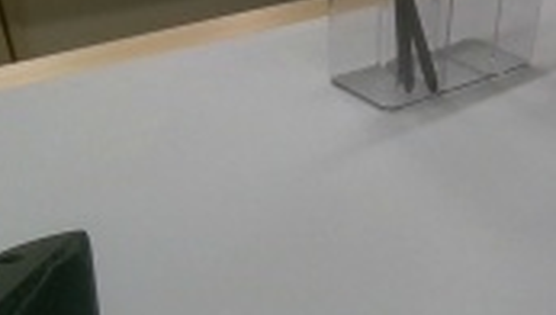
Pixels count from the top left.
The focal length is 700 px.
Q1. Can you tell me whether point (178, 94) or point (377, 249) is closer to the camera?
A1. point (377, 249)

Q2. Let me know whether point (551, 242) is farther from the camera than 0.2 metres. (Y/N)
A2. Y

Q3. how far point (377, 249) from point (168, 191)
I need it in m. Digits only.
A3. 0.103

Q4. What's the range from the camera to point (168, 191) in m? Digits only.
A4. 0.328

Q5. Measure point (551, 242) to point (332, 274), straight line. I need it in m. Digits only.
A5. 0.094

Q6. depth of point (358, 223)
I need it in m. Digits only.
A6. 0.299

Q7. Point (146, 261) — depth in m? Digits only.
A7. 0.282

